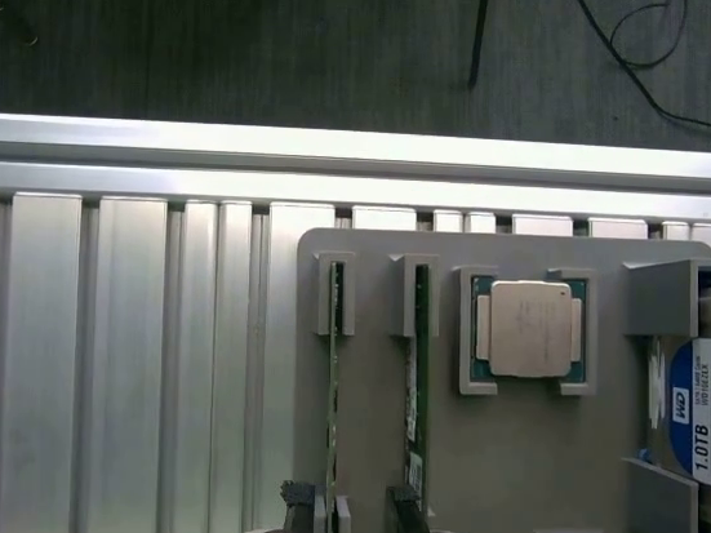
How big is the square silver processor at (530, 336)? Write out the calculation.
Real size ≈ 4.3 cm
Opposite edges: (530, 281), (530, 377)
Apparent size = 377 - 281 = 96 px
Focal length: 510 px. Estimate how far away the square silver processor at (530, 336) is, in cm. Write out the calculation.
Depth = focal length · real size / apparent size = 510 · 4.3 / 96 = 22.8 cm
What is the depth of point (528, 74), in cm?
115.0
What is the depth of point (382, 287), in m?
0.24
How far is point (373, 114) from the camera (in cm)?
111.1
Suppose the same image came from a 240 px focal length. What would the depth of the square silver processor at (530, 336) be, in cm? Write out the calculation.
Depth = focal length · real size / apparent size = 240 · 4.3 / 96 = 10.8 cm
